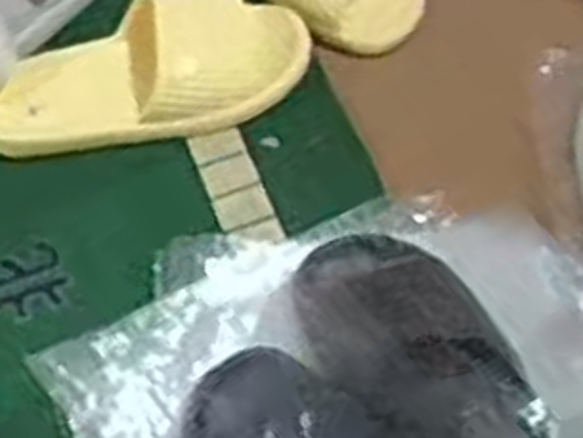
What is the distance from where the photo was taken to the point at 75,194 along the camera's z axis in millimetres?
950

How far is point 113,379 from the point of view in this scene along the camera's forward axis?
824 mm

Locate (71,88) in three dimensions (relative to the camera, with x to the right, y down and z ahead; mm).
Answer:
(-155, -92, 965)

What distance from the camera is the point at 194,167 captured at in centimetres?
94.2

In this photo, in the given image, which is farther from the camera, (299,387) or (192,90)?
(192,90)

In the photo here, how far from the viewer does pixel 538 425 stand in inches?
30.35

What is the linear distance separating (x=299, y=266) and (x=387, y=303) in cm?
8.1

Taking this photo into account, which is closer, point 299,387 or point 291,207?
point 299,387

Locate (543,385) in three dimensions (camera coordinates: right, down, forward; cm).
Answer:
(15.0, 9.9, 80.4)

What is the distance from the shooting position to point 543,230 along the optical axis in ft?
2.940

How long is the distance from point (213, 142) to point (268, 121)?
42mm

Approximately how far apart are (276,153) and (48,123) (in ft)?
0.536

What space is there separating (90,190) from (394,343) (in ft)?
0.853

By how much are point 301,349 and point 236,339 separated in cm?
4.3

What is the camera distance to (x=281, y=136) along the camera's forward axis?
0.952 meters

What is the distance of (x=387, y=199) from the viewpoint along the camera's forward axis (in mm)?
908

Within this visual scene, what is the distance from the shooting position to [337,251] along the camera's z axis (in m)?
0.855

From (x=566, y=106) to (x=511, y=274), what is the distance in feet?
0.570

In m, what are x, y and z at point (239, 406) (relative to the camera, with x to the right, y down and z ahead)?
(-0.029, 0.106, 0.773)

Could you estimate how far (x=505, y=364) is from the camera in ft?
2.605
